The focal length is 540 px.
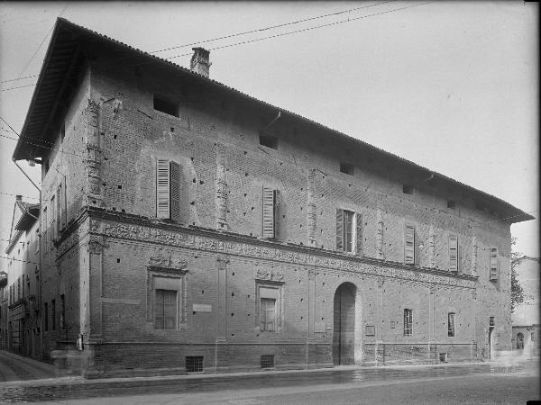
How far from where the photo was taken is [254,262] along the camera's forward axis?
61.5ft

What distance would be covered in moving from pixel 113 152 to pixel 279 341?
8.70m

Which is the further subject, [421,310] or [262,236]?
[421,310]

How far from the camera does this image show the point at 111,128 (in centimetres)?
1577

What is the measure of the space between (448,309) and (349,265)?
8409 mm

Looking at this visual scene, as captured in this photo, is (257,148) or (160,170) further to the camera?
(257,148)

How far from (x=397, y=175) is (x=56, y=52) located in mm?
15953

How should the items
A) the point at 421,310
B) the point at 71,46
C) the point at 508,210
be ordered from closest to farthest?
the point at 71,46 → the point at 421,310 → the point at 508,210

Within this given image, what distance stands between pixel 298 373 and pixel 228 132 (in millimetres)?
8380

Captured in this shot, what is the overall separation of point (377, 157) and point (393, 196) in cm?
218

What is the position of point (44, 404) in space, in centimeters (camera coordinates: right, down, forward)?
(-417, 374, 1002)

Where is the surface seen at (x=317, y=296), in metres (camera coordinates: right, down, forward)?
(1.81, 3.61, 20.81)

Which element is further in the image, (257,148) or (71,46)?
(257,148)

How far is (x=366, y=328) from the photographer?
22922mm

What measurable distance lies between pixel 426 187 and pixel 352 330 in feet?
28.4

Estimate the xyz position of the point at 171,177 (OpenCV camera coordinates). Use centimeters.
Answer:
(-304, -76, 1669)

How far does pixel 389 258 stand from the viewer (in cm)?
2450

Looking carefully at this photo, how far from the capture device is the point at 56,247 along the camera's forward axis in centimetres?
1916

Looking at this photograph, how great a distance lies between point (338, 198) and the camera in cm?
2233

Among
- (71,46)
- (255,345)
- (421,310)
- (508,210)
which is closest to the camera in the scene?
(71,46)

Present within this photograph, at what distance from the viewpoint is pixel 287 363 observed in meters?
19.2

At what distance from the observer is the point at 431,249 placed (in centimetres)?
2705

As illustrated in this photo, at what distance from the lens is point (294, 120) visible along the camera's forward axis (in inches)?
794
